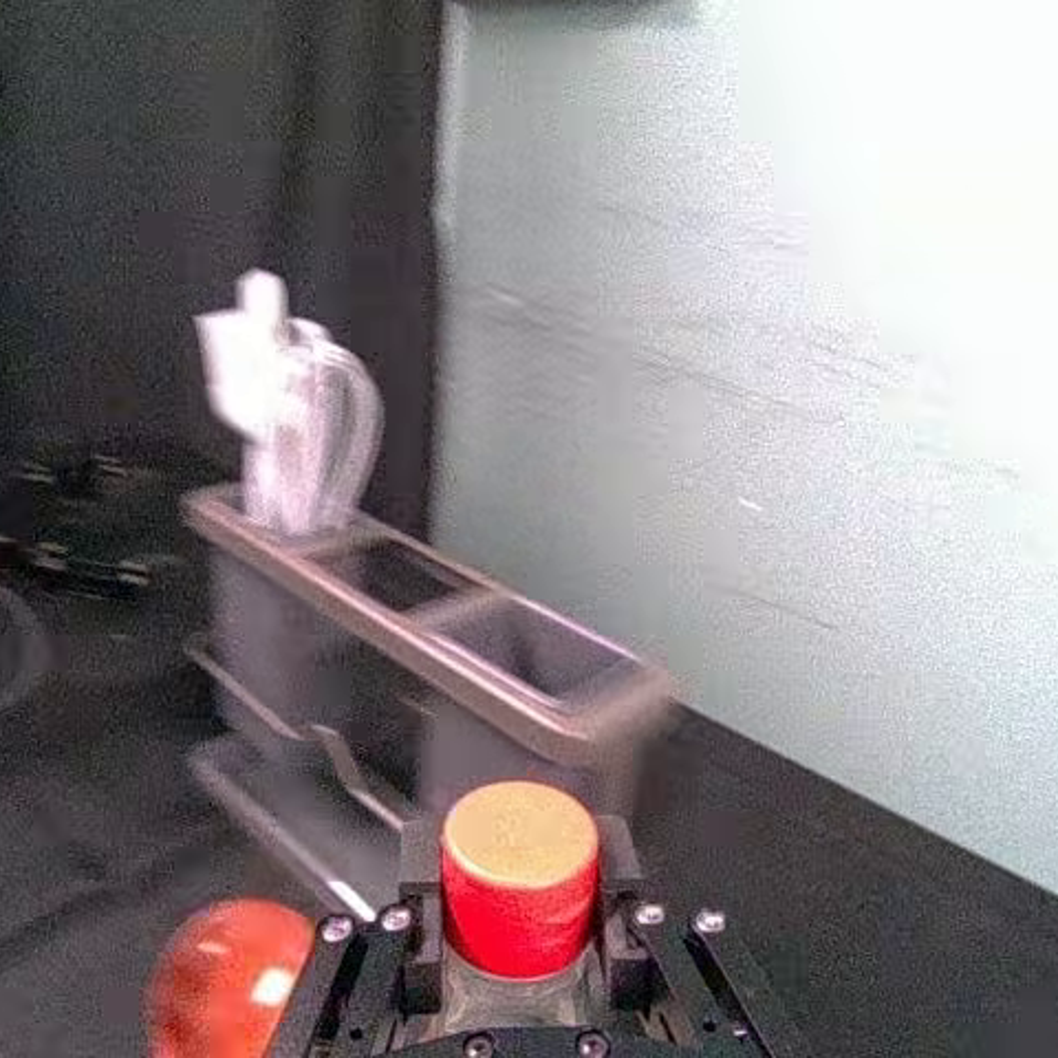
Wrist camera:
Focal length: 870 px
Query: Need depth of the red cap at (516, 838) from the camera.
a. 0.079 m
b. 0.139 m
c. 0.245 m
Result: b.
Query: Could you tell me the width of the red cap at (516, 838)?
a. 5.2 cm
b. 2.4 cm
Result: b.
